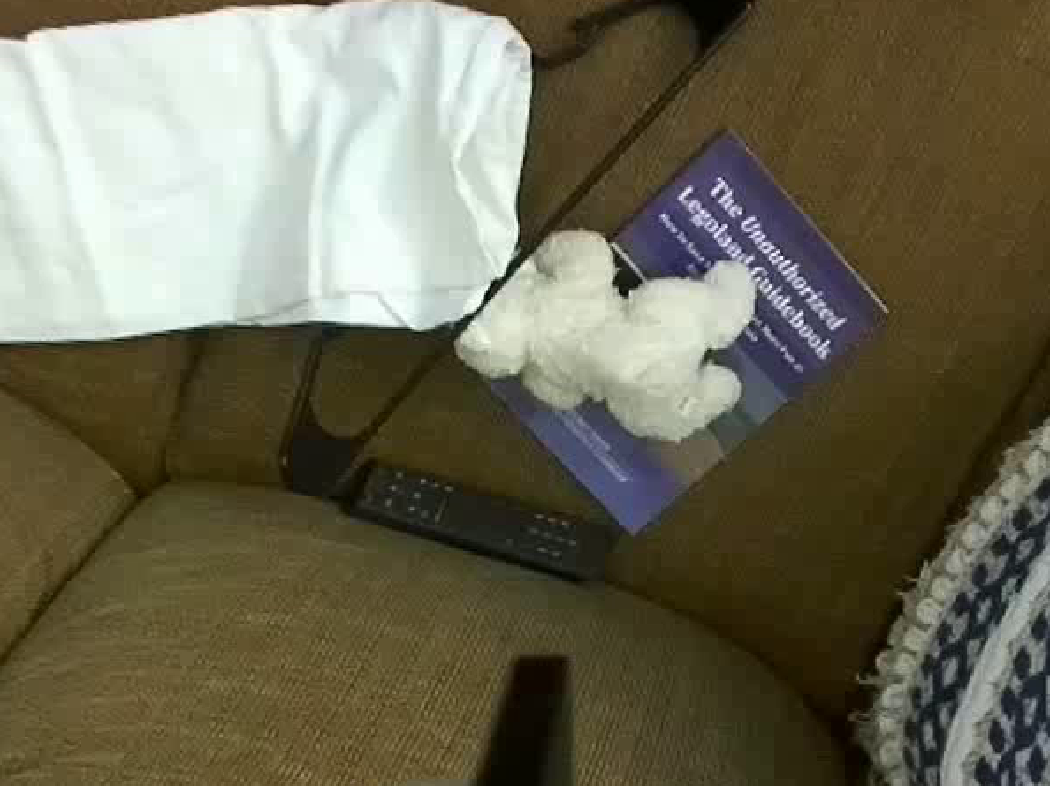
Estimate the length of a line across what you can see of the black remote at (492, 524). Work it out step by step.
Actual size ≈ 17.9 cm
Endpoints: (360, 487), (603, 556)
Apparent size = √((603 − 360)² + (556 − 487)²) = 253 px
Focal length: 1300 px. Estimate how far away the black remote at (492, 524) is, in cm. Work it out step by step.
Depth = focal length × actual size ÷ apparent size = 1300 × 17.9 ÷ 253 = 92.0 cm
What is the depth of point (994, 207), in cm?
81.6
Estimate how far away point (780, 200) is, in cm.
81.8
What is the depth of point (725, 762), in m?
0.845
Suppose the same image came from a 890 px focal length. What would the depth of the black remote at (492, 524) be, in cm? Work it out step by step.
Depth = focal length × actual size ÷ apparent size = 890 × 17.9 ÷ 253 = 63.0 cm
